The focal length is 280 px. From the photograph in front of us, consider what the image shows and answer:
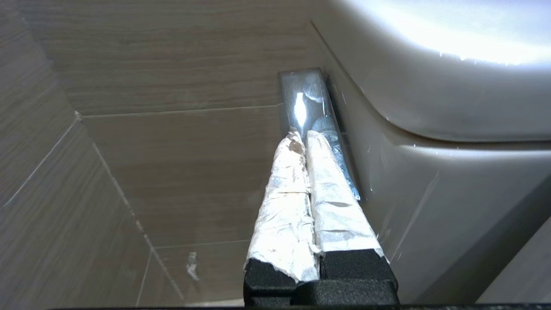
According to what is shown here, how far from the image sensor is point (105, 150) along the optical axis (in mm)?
386

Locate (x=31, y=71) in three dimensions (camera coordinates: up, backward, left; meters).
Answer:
(0.094, -0.297, 0.260)

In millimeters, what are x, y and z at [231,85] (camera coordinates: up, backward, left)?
(93, -356, 55)

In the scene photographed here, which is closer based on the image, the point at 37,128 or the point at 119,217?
the point at 37,128

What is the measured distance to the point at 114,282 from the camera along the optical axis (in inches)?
17.94

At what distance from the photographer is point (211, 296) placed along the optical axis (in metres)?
0.73

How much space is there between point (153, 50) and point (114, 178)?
217 mm

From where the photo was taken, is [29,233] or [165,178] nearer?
[29,233]

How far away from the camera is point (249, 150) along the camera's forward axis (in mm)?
429

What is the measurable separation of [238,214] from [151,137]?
0.22m

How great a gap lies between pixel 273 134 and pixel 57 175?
0.28 m

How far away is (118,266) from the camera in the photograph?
18.50 inches

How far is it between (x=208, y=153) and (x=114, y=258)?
24.5cm

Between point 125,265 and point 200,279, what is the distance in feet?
0.69

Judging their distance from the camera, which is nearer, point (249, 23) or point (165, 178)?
point (249, 23)

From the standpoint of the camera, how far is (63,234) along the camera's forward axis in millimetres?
341

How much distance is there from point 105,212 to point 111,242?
2.13 inches

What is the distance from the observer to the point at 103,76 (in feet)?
1.04

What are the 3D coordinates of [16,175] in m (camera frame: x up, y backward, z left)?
(-0.016, -0.279, 0.259)

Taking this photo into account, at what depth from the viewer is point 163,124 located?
0.37 metres

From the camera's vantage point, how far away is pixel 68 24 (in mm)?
279
